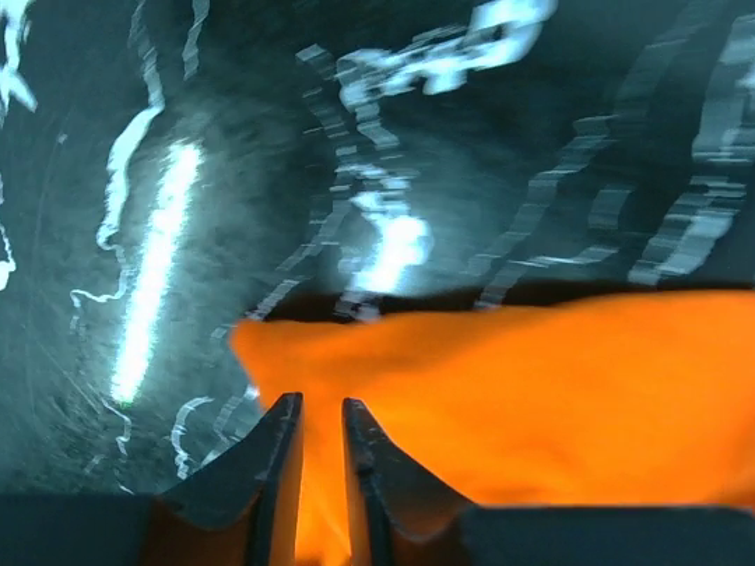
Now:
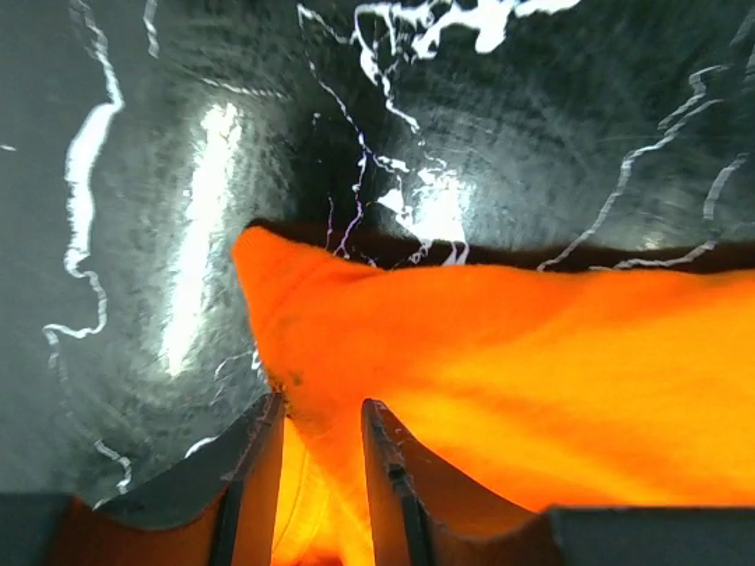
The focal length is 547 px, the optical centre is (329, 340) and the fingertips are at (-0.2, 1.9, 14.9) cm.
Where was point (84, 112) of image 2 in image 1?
[131, 116]
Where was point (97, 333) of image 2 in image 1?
[116, 299]
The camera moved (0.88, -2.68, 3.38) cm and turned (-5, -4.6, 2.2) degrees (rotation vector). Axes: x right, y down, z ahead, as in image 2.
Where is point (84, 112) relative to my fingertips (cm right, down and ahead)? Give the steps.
Match in image 1: (131, 116)
Lens distortion: small
Corrected for the turn = (131, 116) rotated by (5, 4.6, -2.2) degrees = (163, 72)
Shift in x = 163 - 84 = 79 px
Pixels from centre = 163 - 329 = -166 px
Depth = (focal length × move right - pixels from centre × move ahead) / shift = (547 × 0.88 - (-166) × 3.38) / 79 = (481.36 - (-561.08)) / 79 = 1042.44 / 79 = 13.2 cm
Right of the camera = (x - centre x) × depth / focal length = (84 - 329) × 13.2 / 547 = -5.9 cm
Down from the camera = (y - centre y) × depth / focal length = (112 - 340) × 13.2 / 547 = -5.5 cm
From the fingertips = (right, down, depth) - fingertips = (-5.9, -5.5, 13.2) - (-0.2, 1.9, 14.9) = (-5.7, -7.4, -1.7) cm
Between the fingers? no
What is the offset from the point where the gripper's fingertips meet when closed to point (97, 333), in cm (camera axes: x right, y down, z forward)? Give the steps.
Match in image 1: (116, 299)
Lens distortion: small
Corrected for the turn = (116, 299) rotated by (5, 4.6, -2.2) degrees = (161, 260)
Shift in y = 260 - 333 = -73 px
Pixels from centre = 260 - 340 = -80 px
Depth = (focal length × move down - pixels from centre × move ahead) / shift = (547 × (-2.68) - (-80) × 3.38) / (-73) = (-1465.96 - (-270.4)) / (-73) = -1195.56 / (-73) = 16.4 cm
Right of the camera = (x - centre x) × depth / focal length = (97 - 329) × 16.4 / 547 = -7.0 cm
Down from the camera = (y - centre y) × depth / focal length = (333 - 340) × 16.4 / 547 = -0.2 cm
From the fingertips = (right, down, depth) - fingertips = (-7.0, -0.2, 16.4) - (-0.2, 1.9, 14.9) = (-6.8, -2.1, 1.5) cm
Between the fingers? no
